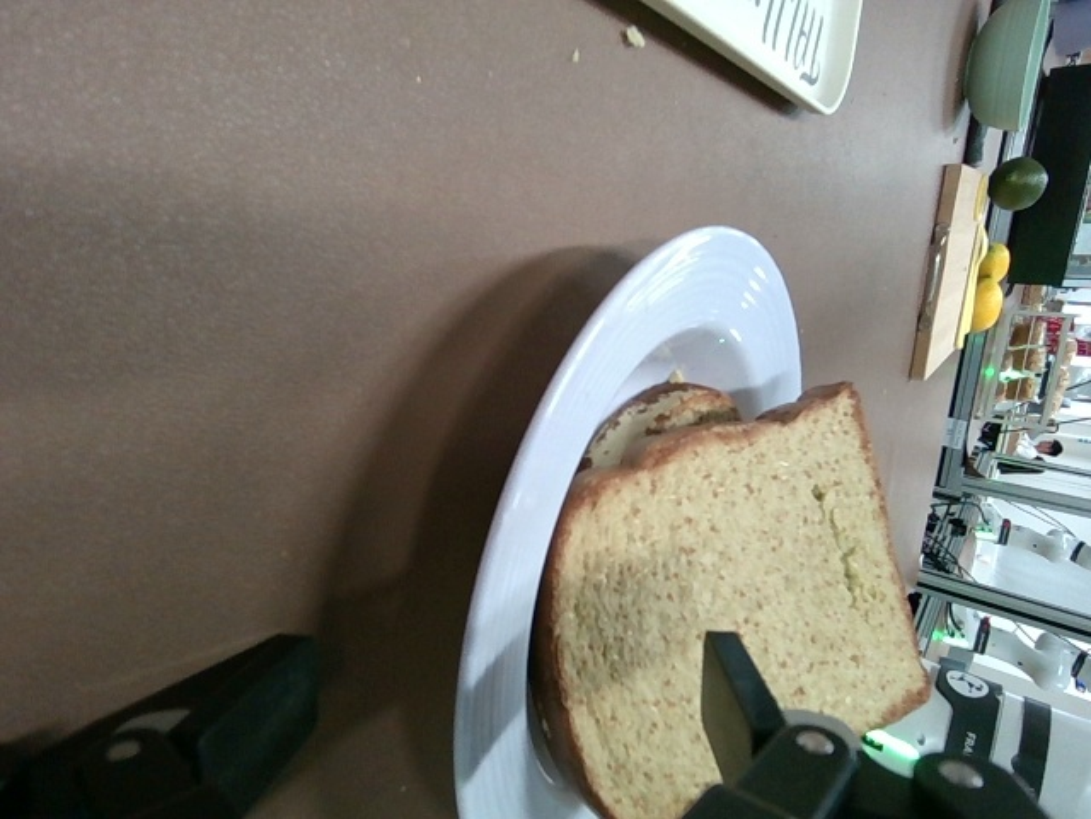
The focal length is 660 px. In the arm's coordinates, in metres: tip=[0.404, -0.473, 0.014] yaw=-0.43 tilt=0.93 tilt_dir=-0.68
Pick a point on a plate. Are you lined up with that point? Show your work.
Plate: at (703, 307)
Going straight down, the gripper lands at: (509, 666)
Gap right in the image: about 0.085 m
Gap up in the image: about 0.079 m
Image right, in the arm's axes = (cos(yaw), sin(yaw)) = (cos(-0.43), sin(-0.43)) = (0.909, -0.417)
Image up, in the arm's axes = (-sin(yaw), cos(yaw)) = (0.417, 0.909)
Move = gap right * image right + gap up * image up = 0.085 * (0.909, -0.417) + 0.079 * (0.417, 0.909) = (0.110, 0.036) m
New position = tip + move = (0.404, -0.473) + (0.110, 0.036) = (0.514, -0.437) m
Distance to move = sqrt(0.110^2 + 0.036^2) = 0.116 m
Lined up (within 0.02 m)? 0.116 >= 0.02, so no
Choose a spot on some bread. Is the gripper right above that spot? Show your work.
Bread: at (747, 529)
Going straight down, the gripper lands at: (509, 666)
Gap right in the image: about 0.077 m
Gap up in the image: about 0.015 m
Image right, in the arm's axes = (cos(yaw), sin(yaw)) = (cos(-0.43), sin(-0.43)) = (0.909, -0.417)
Image up, in the arm's axes = (-sin(yaw), cos(yaw)) = (0.417, 0.909)
Move = gap right * image right + gap up * image up = 0.077 * (0.909, -0.417) + 0.015 * (0.417, 0.909) = (0.076, -0.018) m
New position = tip + move = (0.404, -0.473) + (0.076, -0.018) = (0.480, -0.491) m
Distance to move = sqrt(0.076^2 + (-0.018)^2) = 0.078 m
Lined up (within 0.02 m)? 0.078 >= 0.02, so no
